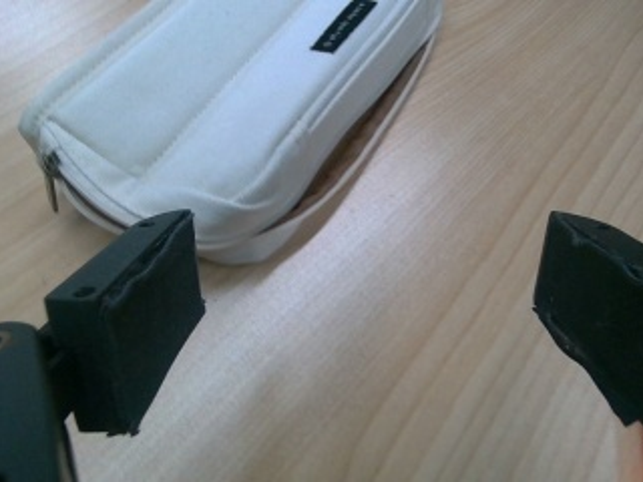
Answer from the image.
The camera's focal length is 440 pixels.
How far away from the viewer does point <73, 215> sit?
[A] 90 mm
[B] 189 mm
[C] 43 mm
B
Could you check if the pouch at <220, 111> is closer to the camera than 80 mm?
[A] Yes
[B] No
B
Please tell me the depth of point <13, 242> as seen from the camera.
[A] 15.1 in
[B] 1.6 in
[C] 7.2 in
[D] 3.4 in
C
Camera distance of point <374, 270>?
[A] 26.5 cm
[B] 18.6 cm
B
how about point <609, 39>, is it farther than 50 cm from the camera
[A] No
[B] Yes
A
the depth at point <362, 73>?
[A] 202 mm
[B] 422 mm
A
